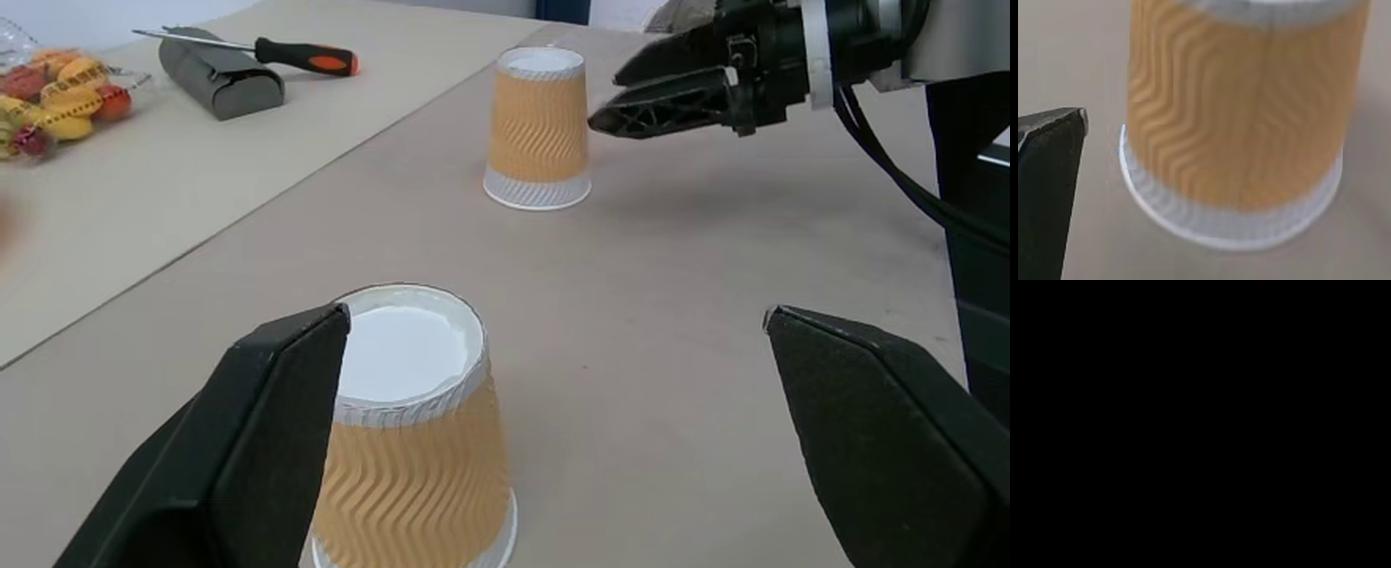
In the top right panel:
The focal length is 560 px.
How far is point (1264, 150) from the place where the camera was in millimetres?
147

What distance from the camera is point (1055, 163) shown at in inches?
3.34

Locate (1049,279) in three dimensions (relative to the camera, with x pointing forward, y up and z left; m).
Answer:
(0.081, -0.020, 0.022)

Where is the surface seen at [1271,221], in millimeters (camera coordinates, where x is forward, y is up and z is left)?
(169, -24, -20)

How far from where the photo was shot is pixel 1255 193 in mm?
160

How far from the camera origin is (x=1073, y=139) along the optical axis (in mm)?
97

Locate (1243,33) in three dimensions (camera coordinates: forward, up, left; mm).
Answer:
(121, 23, -8)

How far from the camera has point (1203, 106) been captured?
13.7 centimetres

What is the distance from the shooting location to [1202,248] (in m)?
0.171

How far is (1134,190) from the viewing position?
181 millimetres

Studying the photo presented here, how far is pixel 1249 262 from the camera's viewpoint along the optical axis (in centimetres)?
16.9

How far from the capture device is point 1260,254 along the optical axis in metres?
0.170
